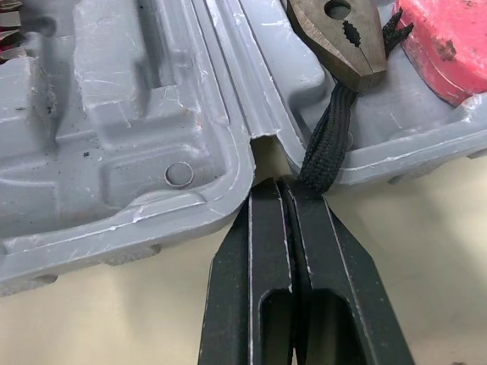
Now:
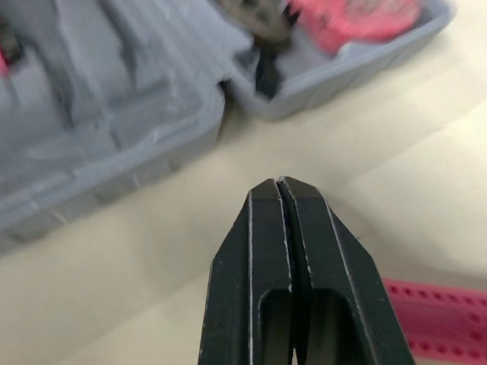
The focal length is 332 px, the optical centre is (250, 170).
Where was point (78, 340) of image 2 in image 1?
out of view
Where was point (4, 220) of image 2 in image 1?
out of view
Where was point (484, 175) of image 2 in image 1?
out of view
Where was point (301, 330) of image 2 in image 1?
on the gripper
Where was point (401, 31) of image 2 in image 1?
out of view
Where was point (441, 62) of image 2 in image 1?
out of view
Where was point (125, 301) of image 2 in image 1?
out of view
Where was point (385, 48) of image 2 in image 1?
out of view
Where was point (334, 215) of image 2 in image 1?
on the gripper
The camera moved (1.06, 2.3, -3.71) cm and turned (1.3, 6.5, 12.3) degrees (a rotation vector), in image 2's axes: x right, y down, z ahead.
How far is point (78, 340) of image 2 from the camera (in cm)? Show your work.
Match in image 1: out of view, so can't triangulate
Depth ≈ 9.5 cm
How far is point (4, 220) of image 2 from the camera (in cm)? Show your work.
Match in image 1: out of view, so can't triangulate
Depth ≈ 9.7 cm
